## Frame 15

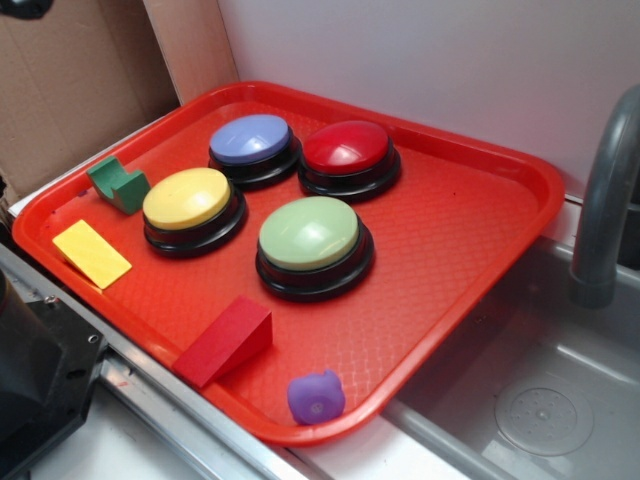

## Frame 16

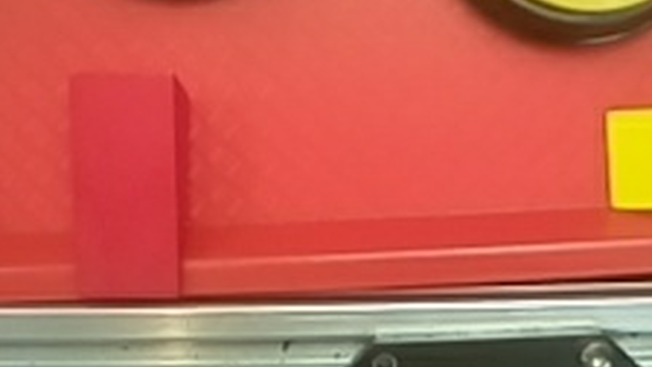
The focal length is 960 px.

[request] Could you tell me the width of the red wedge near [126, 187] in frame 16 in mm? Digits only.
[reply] 31
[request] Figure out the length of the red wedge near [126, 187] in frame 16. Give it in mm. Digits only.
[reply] 64
